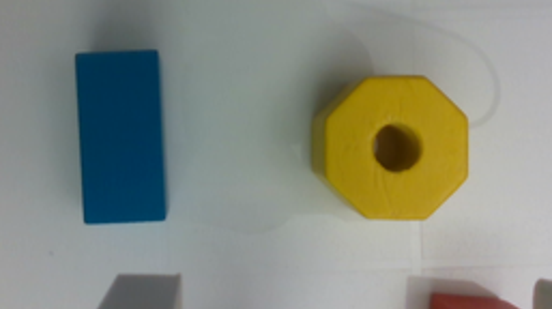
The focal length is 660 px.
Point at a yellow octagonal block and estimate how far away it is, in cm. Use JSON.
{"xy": [389, 140], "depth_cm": 24.8}
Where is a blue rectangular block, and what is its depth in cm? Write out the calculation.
Pixel: (119, 84)
Edges: (116, 52), (125, 221)
Size in pixels = √((125 - 116)² + (221 - 52)²) = 169 px
Real size ≈ 5.9 cm
Distance from the camera = focal length · real size / size in pixels = 660 · 5.9 / 169 = 23.0 cm
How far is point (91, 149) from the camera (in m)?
0.227
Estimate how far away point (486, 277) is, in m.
0.254
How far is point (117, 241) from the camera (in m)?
0.255
